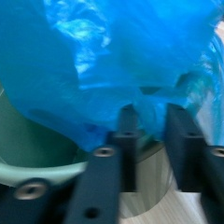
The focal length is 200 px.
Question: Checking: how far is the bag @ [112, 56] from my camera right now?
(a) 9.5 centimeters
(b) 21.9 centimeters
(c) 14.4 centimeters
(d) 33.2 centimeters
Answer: a

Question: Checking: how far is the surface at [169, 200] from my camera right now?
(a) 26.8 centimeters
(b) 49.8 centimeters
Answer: a

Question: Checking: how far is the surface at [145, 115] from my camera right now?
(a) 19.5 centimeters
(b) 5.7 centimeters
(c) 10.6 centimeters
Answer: c

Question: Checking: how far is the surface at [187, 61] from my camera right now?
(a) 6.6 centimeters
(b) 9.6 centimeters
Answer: b

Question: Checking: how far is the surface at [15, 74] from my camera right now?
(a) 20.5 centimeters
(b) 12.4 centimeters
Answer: b

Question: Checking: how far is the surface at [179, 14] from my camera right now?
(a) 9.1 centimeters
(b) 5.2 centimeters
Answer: a

